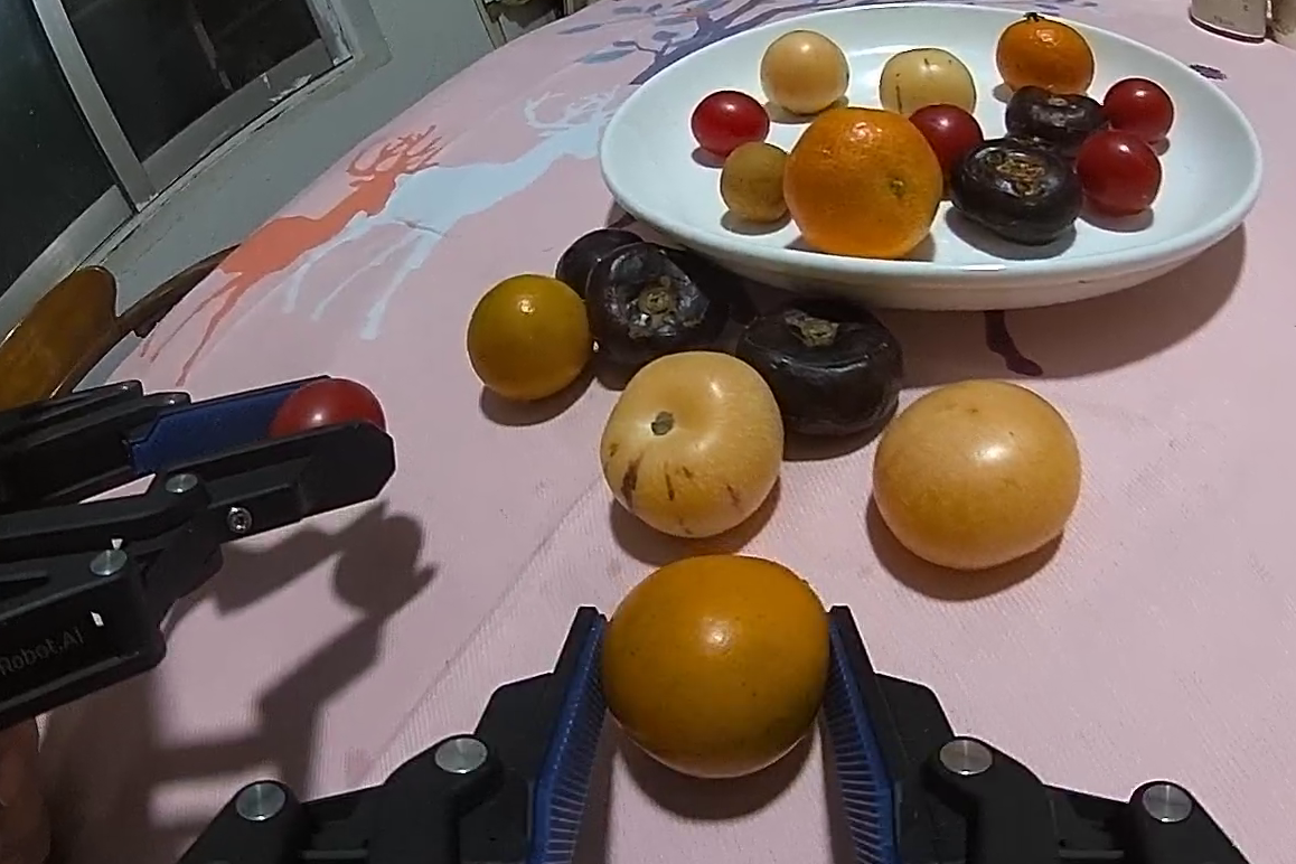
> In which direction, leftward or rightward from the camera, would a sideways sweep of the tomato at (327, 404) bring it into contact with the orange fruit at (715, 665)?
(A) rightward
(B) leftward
(A)
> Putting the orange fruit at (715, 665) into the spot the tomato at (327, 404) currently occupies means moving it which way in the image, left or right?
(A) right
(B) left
(B)
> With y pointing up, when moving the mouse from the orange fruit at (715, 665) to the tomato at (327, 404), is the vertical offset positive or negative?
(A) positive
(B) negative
(A)
